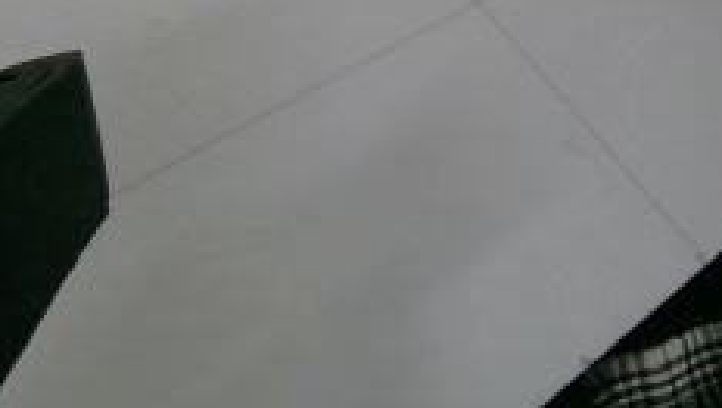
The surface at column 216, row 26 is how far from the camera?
That's 20.6 centimetres.
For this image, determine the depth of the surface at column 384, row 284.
It's about 18.2 centimetres away.
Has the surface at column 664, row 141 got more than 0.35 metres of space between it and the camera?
Nope
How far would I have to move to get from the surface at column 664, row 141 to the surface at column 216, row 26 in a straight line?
Estimated: 14.5 centimetres.
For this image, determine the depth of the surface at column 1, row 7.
20.0 centimetres.
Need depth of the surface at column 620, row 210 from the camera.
The surface at column 620, row 210 sits about 19.9 centimetres away.
